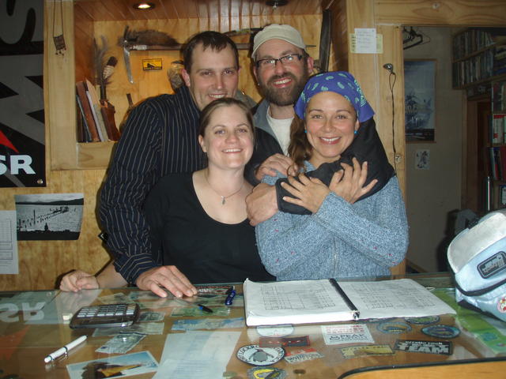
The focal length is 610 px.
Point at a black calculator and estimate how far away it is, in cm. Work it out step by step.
Position in the image: (105, 316)
Endpoints: (70, 320), (139, 312)
Size in pixels = √((139 − 70)² + (320 − 312)²) = 69 px
Physical size ≈ 14.5 cm
Distance = focal length × physical size ÷ size in pixels = 610 × 14.5 ÷ 69 = 128.2 cm
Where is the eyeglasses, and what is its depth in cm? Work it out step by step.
Position in the image: (275, 60)
Endpoints: (256, 65), (302, 56)
Size in pixels = √((302 − 256)² + (65 − 56)²) = 47 px
Physical size ≈ 15.1 cm
Distance = focal length × physical size ÷ size in pixels = 610 × 15.1 ÷ 47 = 196.0 cm
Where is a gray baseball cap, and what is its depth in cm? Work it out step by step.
Position in the image: (277, 35)
Endpoints: (253, 39), (300, 34)
Size in pixels = √((300 − 253)² + (39 − 34)²) = 47 px
Physical size ≈ 15.1 cm
Distance = focal length × physical size ÷ size in pixels = 610 × 15.1 ÷ 47 = 196.0 cm
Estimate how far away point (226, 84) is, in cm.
185.8
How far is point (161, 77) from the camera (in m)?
2.525
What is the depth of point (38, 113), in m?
2.253
